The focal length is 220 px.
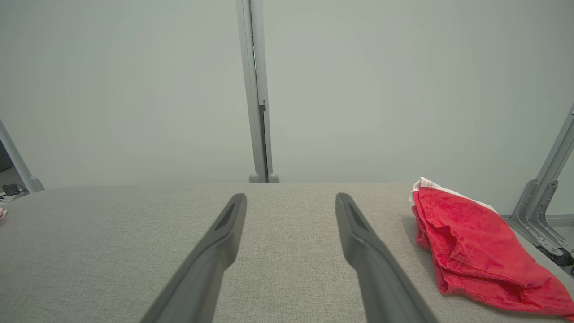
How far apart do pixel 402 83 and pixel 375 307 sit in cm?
75.5

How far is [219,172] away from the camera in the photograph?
33.43 inches

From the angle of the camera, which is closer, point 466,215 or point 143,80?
point 466,215

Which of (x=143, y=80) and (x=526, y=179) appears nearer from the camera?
(x=143, y=80)

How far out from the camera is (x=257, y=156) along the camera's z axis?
816 mm

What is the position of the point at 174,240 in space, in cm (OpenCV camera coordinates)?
(-16.6, 9.0, 32.7)

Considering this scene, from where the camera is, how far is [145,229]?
0.351 metres

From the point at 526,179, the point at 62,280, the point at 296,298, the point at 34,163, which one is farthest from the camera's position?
the point at 34,163

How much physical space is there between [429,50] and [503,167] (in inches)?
19.89

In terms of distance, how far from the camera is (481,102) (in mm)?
663

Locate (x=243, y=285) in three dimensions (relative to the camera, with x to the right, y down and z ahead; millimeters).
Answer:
(-50, 123, 258)

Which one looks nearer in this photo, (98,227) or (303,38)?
(98,227)

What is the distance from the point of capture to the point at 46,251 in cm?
31.5

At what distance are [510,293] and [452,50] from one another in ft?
2.161

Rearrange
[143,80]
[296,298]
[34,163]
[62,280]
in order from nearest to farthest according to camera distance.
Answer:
[296,298] < [62,280] < [143,80] < [34,163]

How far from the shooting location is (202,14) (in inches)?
24.22

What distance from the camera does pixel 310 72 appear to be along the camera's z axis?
66.7 cm

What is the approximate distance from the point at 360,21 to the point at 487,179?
70.5 centimetres

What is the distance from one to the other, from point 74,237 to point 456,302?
53.3cm

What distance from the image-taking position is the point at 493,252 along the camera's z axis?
0.247 m

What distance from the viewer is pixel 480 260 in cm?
23.7

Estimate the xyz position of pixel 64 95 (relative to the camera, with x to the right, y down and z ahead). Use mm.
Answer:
(-769, -294, 739)

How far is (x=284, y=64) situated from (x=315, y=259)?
586 mm
